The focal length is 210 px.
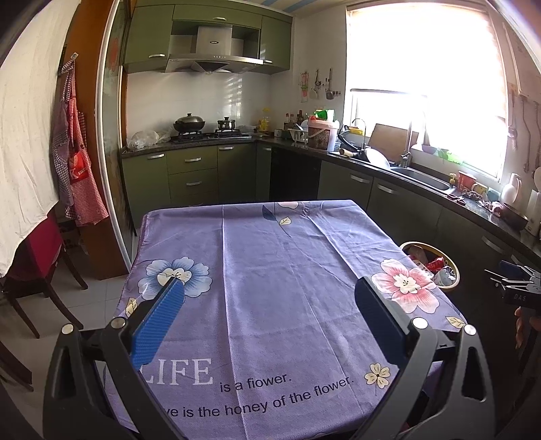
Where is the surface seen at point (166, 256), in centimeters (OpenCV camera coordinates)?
(-21.5, 7.2, 39.5)

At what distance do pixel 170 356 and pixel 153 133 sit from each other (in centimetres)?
199.7

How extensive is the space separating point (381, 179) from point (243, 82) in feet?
6.560

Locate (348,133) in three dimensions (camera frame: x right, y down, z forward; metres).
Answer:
(0.688, -0.765, 1.592)

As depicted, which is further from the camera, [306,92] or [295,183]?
[306,92]

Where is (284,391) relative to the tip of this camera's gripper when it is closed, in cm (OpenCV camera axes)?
(1.9, 16.3, 5.2)

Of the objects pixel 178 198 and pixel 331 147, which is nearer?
pixel 331 147

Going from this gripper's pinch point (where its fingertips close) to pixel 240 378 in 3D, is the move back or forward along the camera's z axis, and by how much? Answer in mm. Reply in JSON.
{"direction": "forward", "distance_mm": 66}

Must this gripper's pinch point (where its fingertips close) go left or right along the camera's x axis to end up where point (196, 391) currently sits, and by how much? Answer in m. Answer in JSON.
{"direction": "left", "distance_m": 0.084}

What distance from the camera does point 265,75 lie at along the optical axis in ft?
6.983

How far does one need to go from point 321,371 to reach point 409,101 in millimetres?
1755

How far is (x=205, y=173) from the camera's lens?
1791mm

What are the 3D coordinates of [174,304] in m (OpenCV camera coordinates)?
(-0.050, 0.044, 0.097)

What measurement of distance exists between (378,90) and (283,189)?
1209 millimetres

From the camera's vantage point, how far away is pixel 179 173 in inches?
65.46

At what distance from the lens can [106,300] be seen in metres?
1.001

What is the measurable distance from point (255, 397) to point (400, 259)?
16.54 inches

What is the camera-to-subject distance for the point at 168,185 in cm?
165.5

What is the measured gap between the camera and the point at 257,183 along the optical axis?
6.792ft

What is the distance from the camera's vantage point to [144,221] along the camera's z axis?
491mm

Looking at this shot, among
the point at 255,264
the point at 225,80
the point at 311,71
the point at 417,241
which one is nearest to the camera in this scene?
the point at 255,264

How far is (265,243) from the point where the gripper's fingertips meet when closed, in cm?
33.2

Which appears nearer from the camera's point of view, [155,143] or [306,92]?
[155,143]

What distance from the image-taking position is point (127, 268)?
1195mm

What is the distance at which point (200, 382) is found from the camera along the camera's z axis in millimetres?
183

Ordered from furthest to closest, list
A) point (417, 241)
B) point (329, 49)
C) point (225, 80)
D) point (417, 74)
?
point (225, 80) → point (329, 49) → point (417, 74) → point (417, 241)

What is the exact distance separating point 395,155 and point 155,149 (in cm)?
184.6
